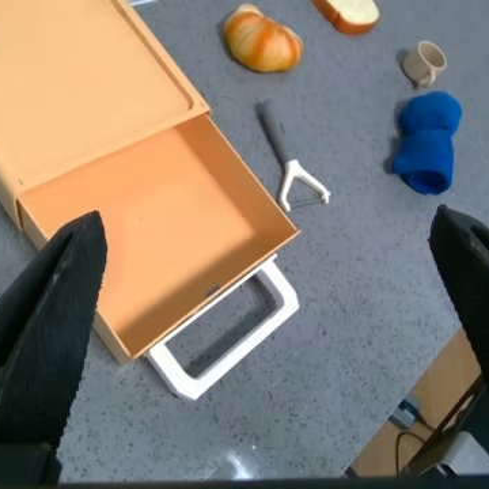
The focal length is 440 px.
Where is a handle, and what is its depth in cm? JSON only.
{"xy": [189, 386], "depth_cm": 35.5}
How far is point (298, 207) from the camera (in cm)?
50.8
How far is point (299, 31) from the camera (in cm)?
62.8
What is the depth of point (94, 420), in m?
0.354
